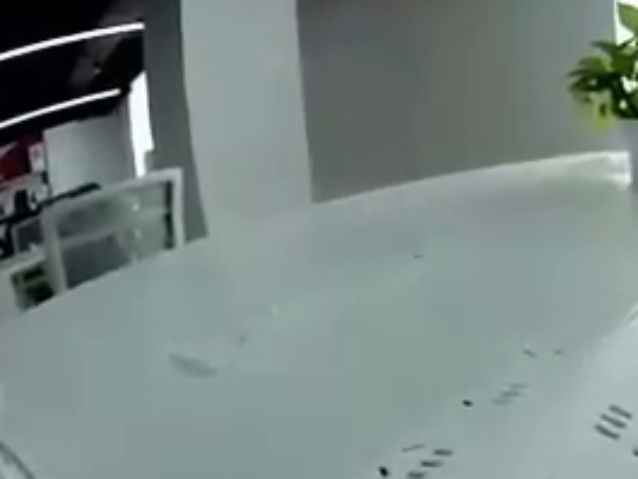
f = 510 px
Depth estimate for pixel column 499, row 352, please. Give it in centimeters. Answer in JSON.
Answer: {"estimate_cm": 26.0}
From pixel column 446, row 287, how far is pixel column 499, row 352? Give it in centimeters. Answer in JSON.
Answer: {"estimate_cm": 12.8}
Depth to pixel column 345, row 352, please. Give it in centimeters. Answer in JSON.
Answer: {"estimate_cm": 30.3}
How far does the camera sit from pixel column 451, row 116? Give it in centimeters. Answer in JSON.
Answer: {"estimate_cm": 284.3}
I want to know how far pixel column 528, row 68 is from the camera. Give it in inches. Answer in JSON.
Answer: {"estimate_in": 94.5}
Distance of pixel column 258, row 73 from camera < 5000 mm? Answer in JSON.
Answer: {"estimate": true}
